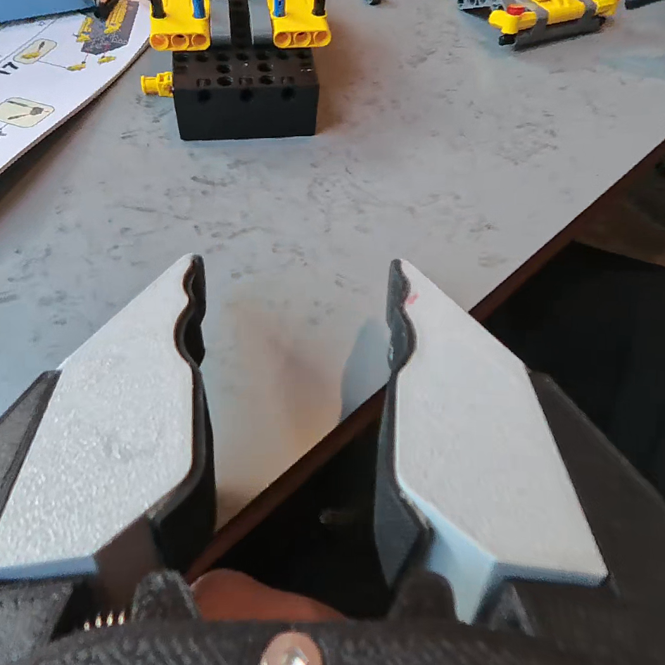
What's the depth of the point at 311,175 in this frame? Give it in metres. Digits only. 0.203
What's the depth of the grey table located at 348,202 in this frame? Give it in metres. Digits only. 0.197
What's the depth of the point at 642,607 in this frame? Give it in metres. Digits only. 0.063
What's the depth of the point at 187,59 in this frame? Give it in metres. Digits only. 0.196
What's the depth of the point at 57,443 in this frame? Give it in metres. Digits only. 0.076
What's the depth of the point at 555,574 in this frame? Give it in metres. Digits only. 0.065
